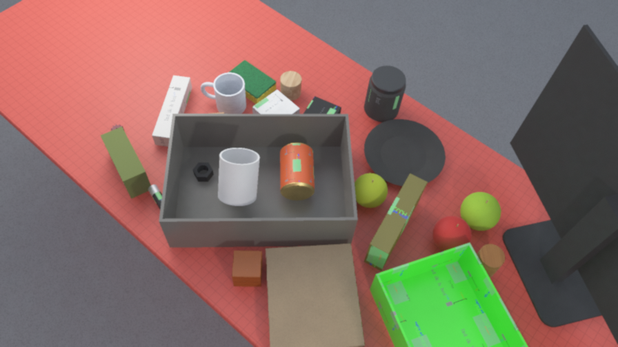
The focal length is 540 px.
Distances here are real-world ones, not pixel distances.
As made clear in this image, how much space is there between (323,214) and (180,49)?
1.996ft

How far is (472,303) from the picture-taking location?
3.588 ft

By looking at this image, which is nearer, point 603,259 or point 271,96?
point 603,259

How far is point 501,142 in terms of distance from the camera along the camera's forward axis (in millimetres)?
2146

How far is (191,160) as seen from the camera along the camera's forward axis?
1.24 m

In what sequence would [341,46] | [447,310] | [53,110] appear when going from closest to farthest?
1. [447,310]
2. [53,110]
3. [341,46]

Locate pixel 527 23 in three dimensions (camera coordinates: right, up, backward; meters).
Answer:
(1.013, 0.696, -2.516)

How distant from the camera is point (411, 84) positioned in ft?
7.50

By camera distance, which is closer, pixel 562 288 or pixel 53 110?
pixel 562 288

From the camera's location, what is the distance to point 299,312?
1027 millimetres

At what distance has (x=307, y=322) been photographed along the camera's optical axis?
1.02m

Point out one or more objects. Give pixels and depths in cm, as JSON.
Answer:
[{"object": "plate", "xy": [404, 151], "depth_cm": 128.3}, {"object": "sponge", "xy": [254, 81], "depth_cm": 134.3}, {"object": "mug", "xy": [238, 176], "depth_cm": 105.8}]

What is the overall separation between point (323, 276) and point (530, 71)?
171.6 cm

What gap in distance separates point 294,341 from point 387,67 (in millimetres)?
655

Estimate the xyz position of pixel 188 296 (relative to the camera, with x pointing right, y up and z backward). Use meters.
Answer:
(-0.390, -0.399, -1.758)

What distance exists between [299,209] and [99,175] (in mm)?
455

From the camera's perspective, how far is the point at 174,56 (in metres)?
1.42

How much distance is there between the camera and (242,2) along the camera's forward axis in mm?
1536
